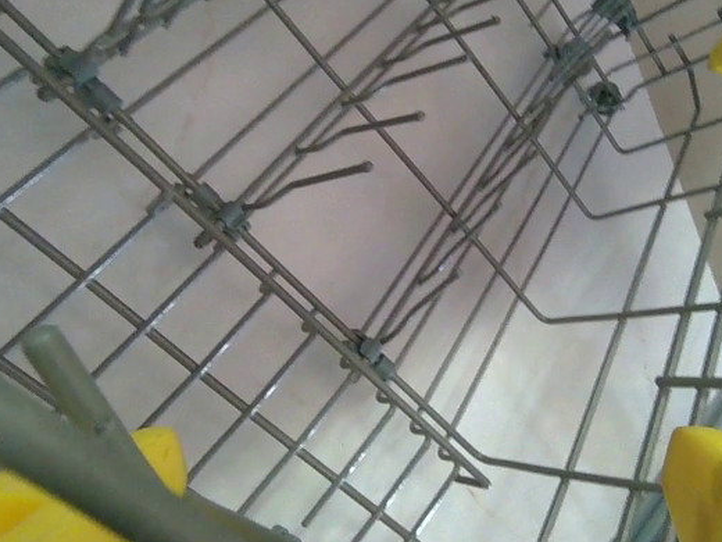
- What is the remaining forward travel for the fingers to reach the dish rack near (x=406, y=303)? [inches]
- 9.2 inches.
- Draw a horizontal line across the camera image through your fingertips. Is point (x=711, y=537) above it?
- No.
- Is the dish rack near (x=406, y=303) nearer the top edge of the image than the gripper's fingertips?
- Yes.
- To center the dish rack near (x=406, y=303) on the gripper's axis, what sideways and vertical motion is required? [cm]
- Left 1.0 centimetres / down 10.9 centimetres.
